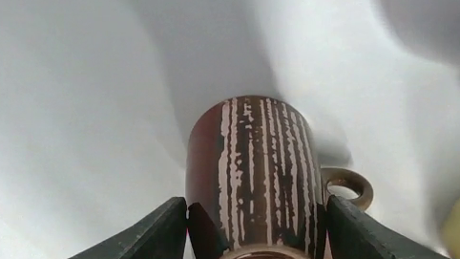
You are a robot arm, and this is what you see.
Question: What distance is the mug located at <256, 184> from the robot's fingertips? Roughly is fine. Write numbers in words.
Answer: Two centimetres

